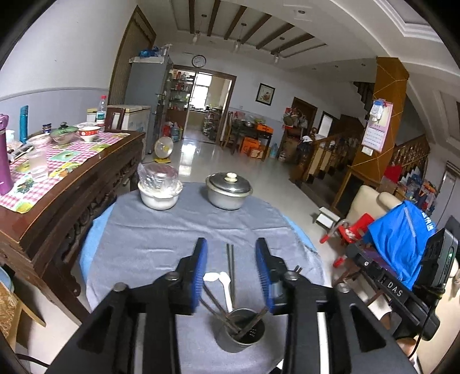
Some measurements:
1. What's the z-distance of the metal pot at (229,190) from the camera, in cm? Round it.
74 centimetres
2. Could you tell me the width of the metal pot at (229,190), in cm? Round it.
20 centimetres
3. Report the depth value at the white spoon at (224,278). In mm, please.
459 millimetres
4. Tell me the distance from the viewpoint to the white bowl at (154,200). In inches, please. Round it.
24 inches
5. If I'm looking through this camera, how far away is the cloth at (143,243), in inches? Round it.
19 inches
